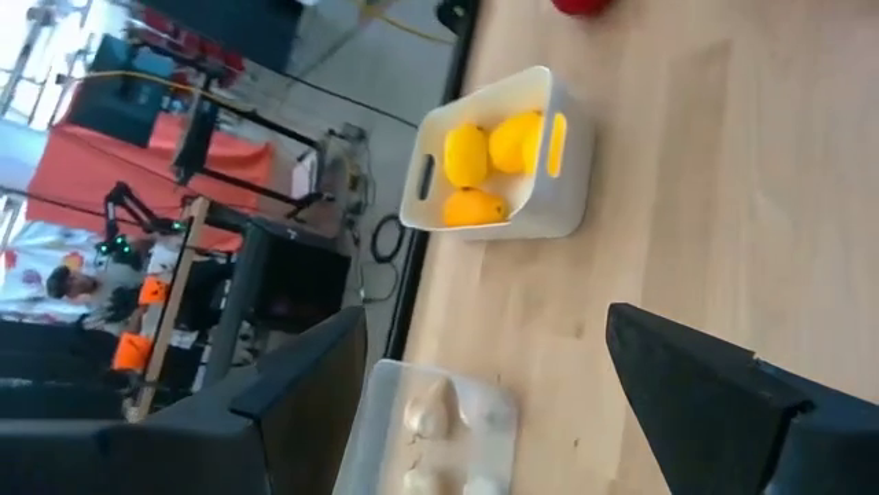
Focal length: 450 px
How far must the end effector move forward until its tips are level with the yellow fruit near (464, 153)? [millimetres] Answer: 366 mm
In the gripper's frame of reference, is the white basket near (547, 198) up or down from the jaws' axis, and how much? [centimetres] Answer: 2.9 cm down
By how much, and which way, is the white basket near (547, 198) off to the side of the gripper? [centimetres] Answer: 7.5 cm to the right
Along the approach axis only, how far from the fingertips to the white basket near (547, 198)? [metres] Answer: 0.266 m
